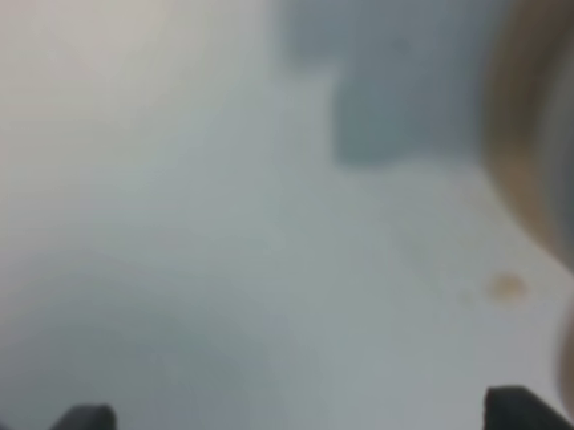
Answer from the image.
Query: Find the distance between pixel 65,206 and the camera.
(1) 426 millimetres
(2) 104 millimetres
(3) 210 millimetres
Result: 3
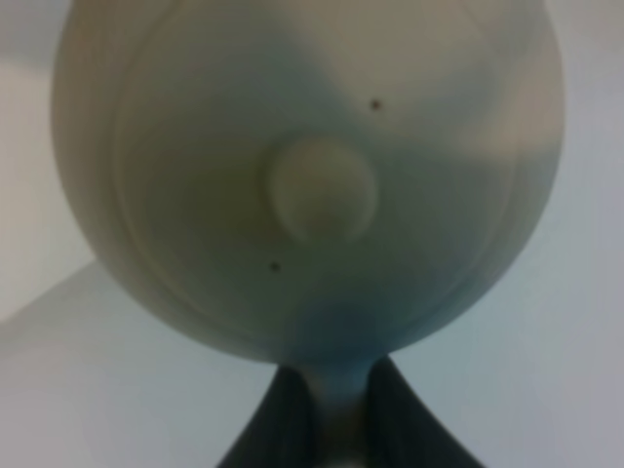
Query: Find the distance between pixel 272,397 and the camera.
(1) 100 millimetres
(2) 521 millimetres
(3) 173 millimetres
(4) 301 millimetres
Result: 1
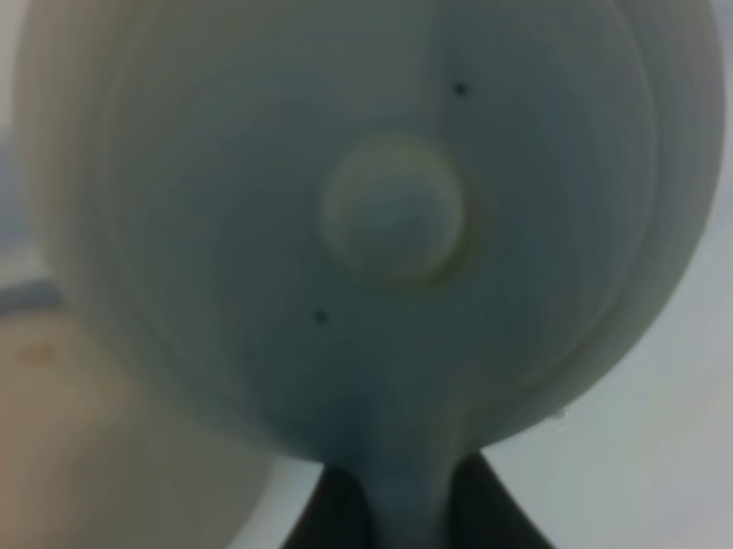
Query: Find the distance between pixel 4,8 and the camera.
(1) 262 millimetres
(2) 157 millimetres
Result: 2
